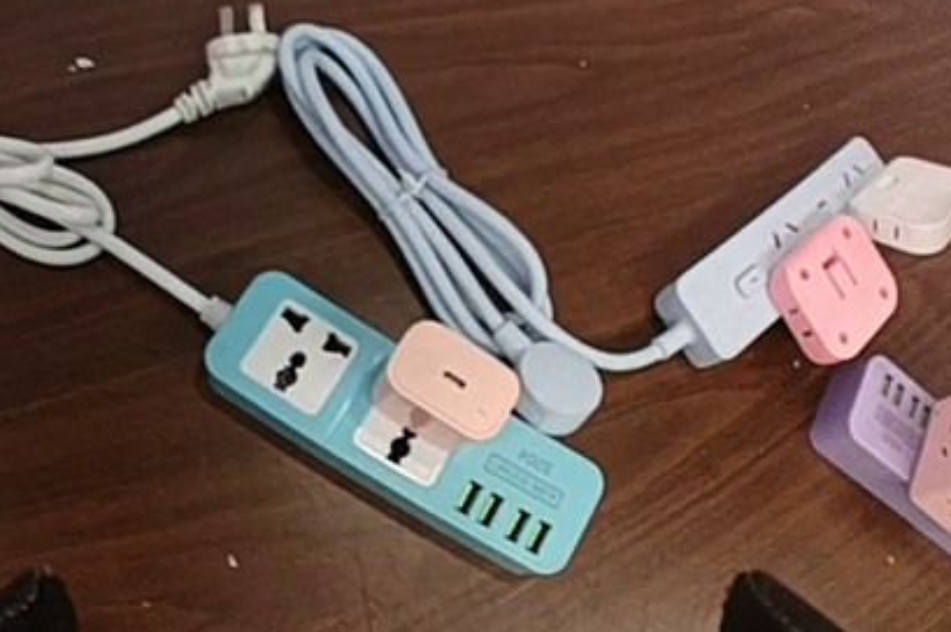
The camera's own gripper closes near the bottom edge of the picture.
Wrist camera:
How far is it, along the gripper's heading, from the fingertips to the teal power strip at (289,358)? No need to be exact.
approx. 18 cm

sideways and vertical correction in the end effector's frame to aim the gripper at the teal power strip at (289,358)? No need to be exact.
4 cm left, 8 cm down

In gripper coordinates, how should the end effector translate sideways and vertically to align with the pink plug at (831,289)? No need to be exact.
20 cm right, 8 cm down

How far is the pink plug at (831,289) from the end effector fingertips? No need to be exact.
approx. 31 cm

